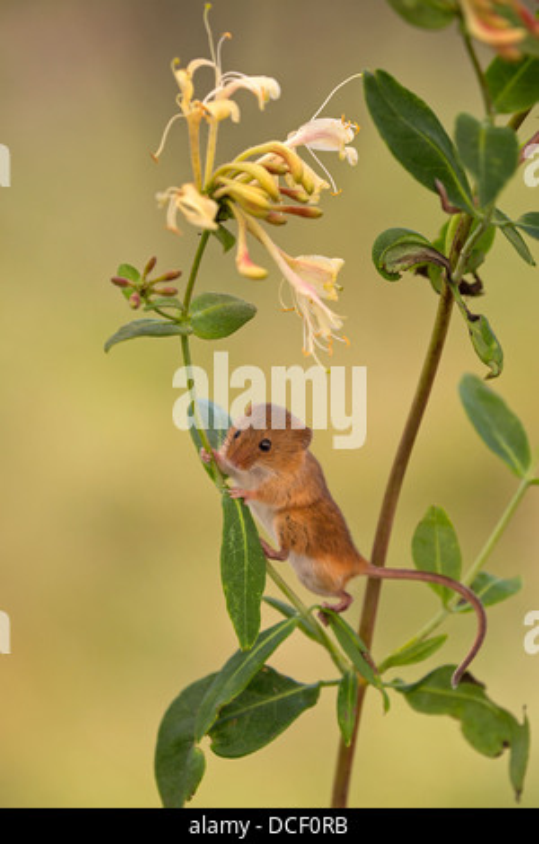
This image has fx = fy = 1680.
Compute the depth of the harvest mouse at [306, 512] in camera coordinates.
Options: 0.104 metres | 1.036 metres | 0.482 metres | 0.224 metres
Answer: 0.482 metres
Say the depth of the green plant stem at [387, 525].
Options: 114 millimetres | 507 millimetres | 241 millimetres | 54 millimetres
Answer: 507 millimetres
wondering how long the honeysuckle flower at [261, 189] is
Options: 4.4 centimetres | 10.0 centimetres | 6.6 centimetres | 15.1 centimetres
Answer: 10.0 centimetres
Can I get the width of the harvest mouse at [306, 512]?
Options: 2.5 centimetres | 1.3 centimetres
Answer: 2.5 centimetres
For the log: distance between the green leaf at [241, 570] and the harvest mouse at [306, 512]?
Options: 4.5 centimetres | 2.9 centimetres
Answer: 2.9 centimetres
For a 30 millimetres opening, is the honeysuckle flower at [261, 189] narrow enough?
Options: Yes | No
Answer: No
